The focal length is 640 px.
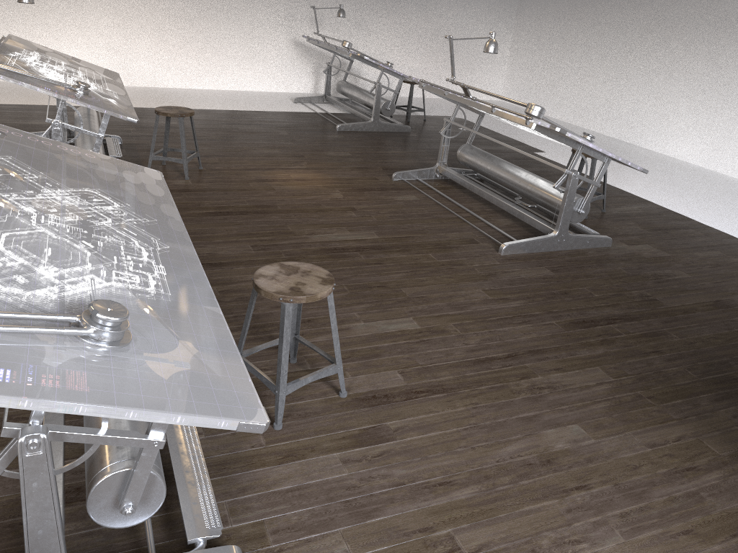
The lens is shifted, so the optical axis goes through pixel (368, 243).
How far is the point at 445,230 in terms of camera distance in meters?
4.67

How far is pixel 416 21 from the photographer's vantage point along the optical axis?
1022 cm

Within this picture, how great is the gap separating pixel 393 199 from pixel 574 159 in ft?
4.92

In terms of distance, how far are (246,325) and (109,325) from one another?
3.38 ft

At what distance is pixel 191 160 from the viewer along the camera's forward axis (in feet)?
18.7

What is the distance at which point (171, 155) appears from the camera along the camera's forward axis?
5.78 meters

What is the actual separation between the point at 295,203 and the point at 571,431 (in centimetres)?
290

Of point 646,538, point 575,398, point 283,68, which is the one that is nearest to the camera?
point 646,538

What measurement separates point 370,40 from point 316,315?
301 inches

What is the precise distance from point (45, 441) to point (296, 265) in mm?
1267

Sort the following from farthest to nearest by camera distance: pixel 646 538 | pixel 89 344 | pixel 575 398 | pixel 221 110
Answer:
pixel 221 110 > pixel 575 398 > pixel 646 538 > pixel 89 344

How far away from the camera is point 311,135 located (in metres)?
7.15

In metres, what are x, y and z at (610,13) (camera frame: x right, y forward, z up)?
(3.39, 8.98, 3.24)

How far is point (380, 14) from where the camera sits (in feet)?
32.6

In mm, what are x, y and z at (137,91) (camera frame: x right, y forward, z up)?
(-3109, 8565, 2033)

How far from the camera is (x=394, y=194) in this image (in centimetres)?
539

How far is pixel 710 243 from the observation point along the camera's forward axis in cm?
503

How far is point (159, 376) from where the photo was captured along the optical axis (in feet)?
4.78

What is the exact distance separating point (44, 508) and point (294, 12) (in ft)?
29.2

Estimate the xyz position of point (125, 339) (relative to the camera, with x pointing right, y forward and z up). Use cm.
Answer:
(-59, 154, -23)

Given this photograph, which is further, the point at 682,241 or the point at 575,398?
the point at 682,241

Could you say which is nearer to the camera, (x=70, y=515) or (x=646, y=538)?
(x=70, y=515)

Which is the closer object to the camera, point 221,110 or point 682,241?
point 682,241
